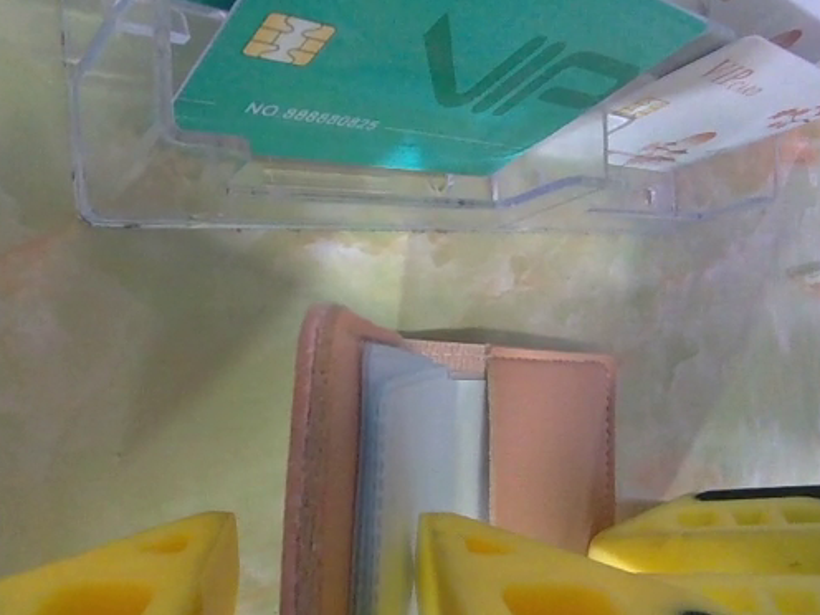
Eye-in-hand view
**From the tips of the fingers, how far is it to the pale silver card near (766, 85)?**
5.5 in

